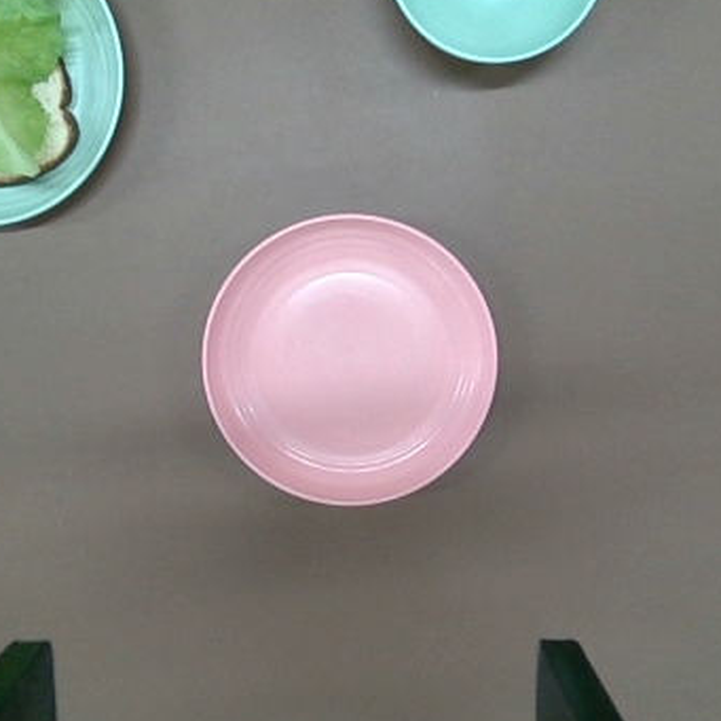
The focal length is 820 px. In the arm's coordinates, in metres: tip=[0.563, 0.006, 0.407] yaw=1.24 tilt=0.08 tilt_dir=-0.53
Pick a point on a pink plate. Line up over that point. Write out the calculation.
Pink plate: pixel (349, 349)
Going straight down, the gripper lands at: (343, 342)
Gap right in the image: about 0.004 m
Gap up in the image: about -0.005 m
Image right, in the arm's axes = (cos(yaw), sin(yaw)) = (cos(1.24), sin(1.24)) = (0.325, 0.946)
Image up, in the arm's axes = (-sin(yaw), cos(yaw)) = (-0.946, 0.325)
Move = gap right * image right + gap up * image up = 0.004 * (0.325, 0.946) + (-0.005) * (-0.946, 0.325) = (0.006, 0.002) m
Goal = tip + move = (0.563, 0.006) + (0.006, 0.002) = (0.569, 0.008) m
Length of the move = sqrt(0.006^2 + 0.002^2) = 0.006 m
Lined up to begin with (within 0.02 m)? 0.006 < 0.02, so yes
